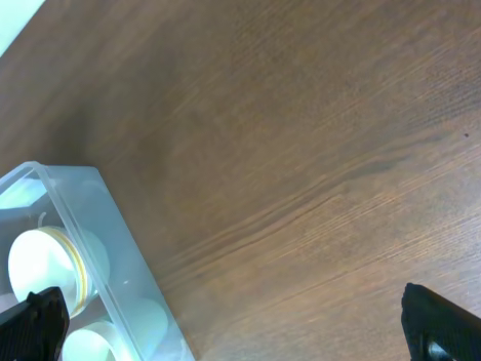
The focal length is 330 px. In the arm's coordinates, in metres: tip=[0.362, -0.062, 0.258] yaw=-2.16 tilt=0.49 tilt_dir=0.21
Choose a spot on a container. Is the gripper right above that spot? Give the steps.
Container: at (55, 196)
Going straight down, the gripper lands at: (320, 195)
Gap right in the image ≈ -0.263 m
Gap up in the image ≈ -0.004 m
Image right, in the arm's axes = (cos(yaw), sin(yaw)) = (cos(-2.16), sin(-2.16)) = (-0.556, -0.831)
Image up, in the arm's axes = (-sin(yaw), cos(yaw)) = (0.831, -0.556)
Move = gap right × image right + gap up × image up = -0.263 × (-0.556, -0.831) + (-0.004) × (0.831, -0.556) = (0.143, 0.221) m
Goal = tip + move = (0.362, -0.062) + (0.143, 0.221) = (0.505, 0.159) m
Length of the move = √(0.143² + 0.221²) = 0.263 m
Lined up (within 0.02 m)? 0.263 ≥ 0.02, so no
